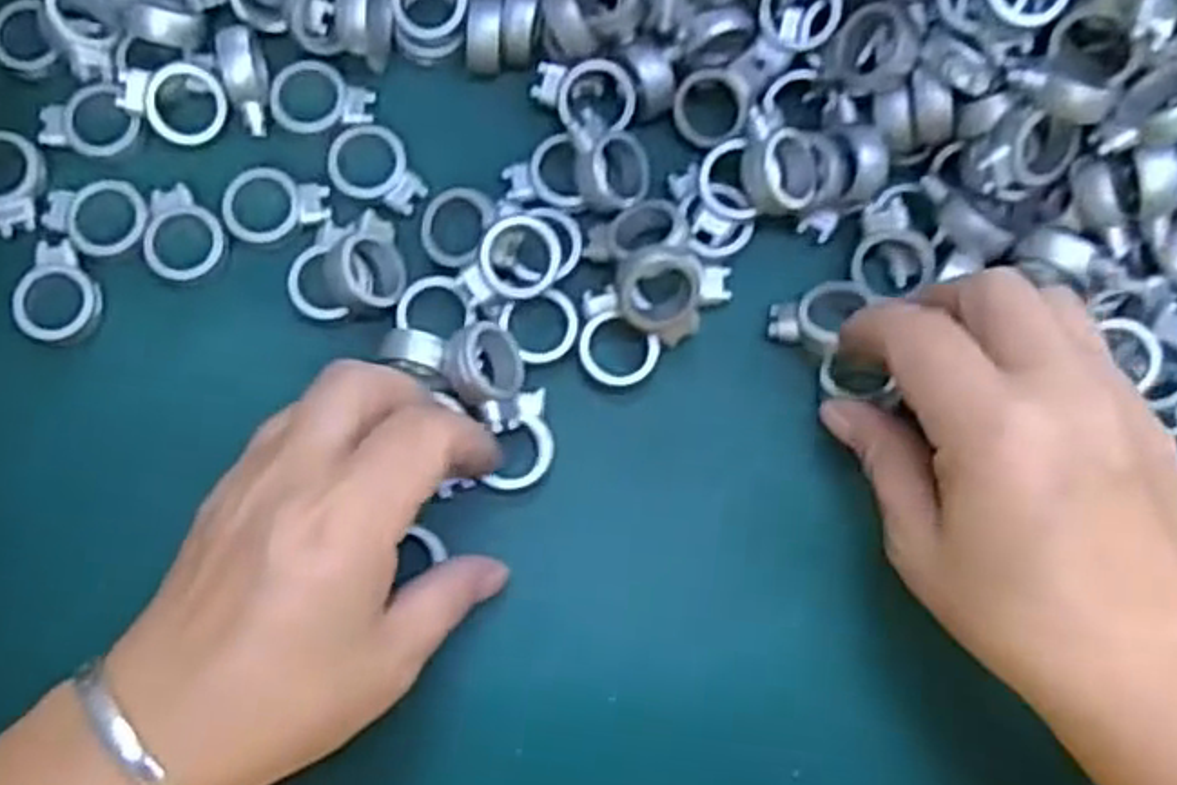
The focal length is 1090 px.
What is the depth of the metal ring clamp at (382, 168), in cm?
36.1
